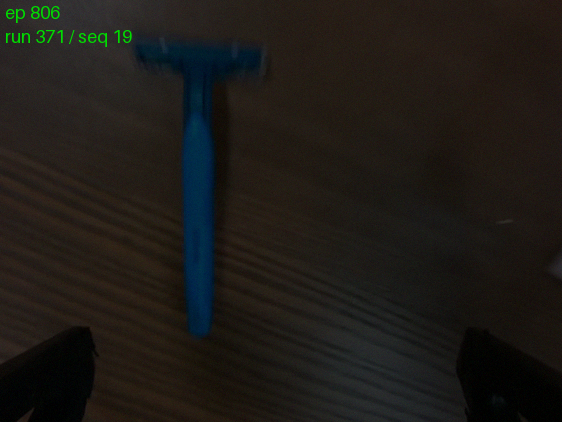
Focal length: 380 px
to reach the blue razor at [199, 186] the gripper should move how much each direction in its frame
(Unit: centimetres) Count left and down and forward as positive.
(+2.6, -2.3, +4.9)

